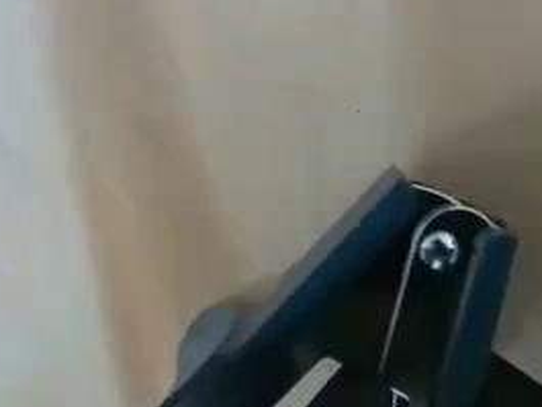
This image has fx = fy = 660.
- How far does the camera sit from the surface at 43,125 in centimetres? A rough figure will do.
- 10 cm
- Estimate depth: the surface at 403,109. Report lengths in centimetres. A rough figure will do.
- 9 cm
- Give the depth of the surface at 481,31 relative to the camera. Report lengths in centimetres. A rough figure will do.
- 8 cm
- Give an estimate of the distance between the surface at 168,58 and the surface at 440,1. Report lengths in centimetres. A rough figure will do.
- 4 cm
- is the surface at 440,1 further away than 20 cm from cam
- no
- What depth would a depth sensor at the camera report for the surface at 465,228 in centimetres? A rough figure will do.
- 9 cm
